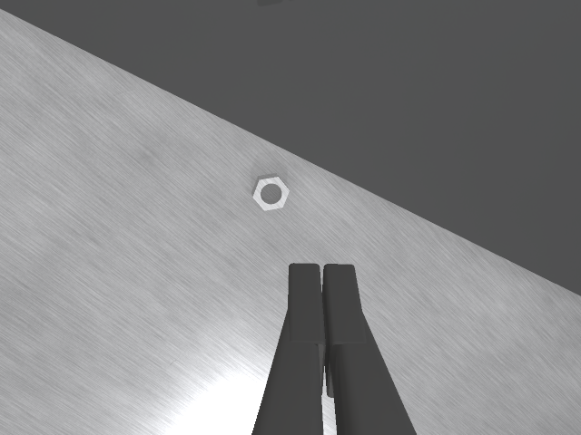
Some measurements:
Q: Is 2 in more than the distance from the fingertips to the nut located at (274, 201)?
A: No
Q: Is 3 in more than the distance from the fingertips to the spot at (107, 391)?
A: No
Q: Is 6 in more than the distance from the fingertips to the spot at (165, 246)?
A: Yes
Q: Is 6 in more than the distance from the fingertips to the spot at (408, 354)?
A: Yes
